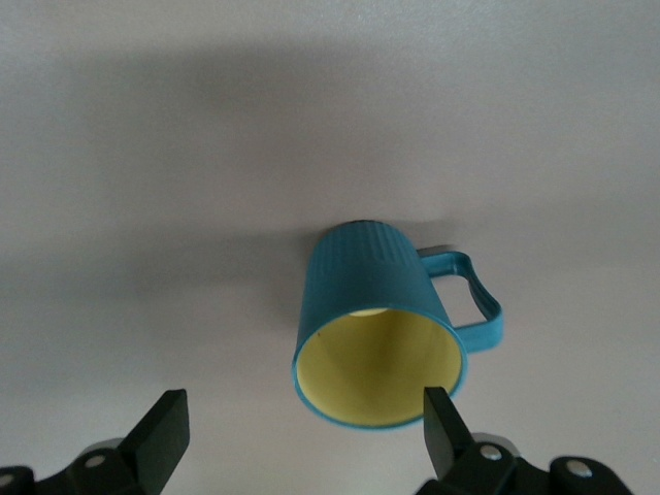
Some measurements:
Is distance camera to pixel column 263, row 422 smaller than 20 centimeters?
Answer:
No
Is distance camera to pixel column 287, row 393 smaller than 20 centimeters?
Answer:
No
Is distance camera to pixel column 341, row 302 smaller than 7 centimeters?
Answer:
No
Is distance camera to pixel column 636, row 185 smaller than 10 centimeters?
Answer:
No
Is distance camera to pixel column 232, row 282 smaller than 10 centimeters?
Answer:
No
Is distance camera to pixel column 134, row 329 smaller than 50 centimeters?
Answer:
Yes
